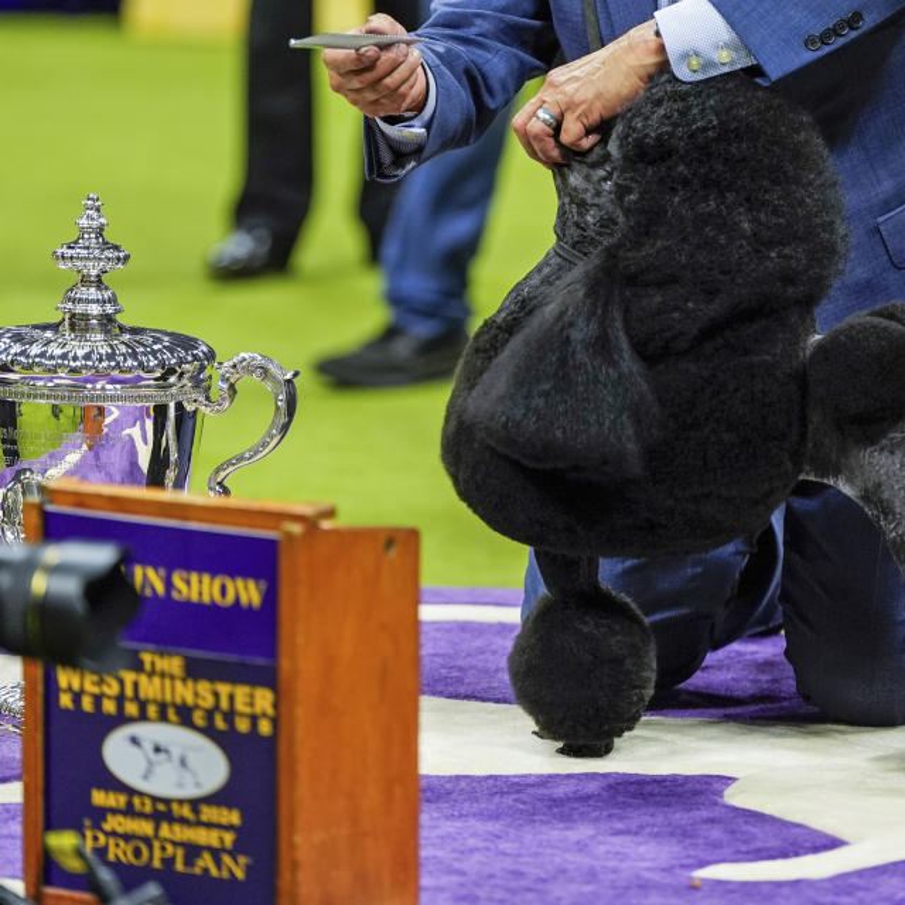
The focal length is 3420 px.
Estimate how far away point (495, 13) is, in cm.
319.7
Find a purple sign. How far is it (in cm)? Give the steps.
Location: (191, 580)
Opposite edges: (47, 509), (276, 625)
Size in the image = √((276 − 47)² + (625 − 509)²) = 257 px
Real size ≈ 19.0 cm
Distance = focal length × real size ÷ size in the image = 3420 × 19.0 ÷ 257 = 252.8 cm
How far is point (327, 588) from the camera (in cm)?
248.9
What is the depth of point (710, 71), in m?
2.90
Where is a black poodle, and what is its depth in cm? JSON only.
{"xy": [760, 409], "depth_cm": 289.2}
